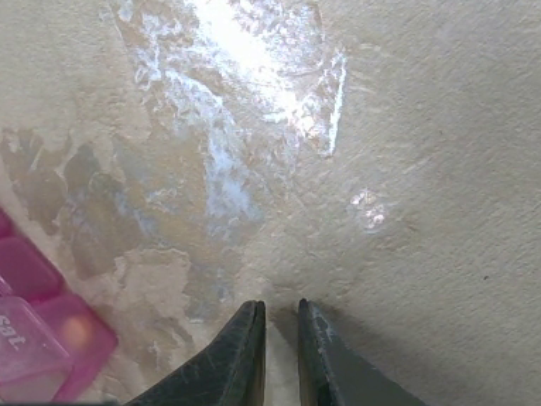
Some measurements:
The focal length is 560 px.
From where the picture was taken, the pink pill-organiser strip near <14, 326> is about fifteen centimetres away.
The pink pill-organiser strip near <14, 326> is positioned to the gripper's left.
